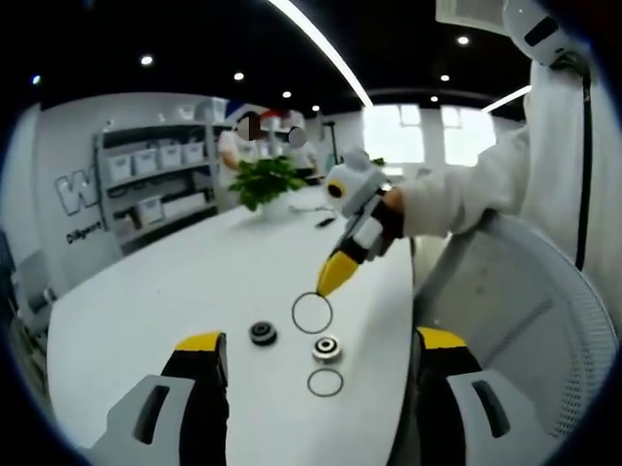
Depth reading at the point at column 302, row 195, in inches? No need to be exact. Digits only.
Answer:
61
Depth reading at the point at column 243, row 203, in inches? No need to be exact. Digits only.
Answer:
35
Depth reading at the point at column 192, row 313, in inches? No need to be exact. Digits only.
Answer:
14
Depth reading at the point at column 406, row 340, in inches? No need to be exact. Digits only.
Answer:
10
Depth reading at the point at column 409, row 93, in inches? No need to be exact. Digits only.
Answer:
142
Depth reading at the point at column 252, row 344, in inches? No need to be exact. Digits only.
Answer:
11
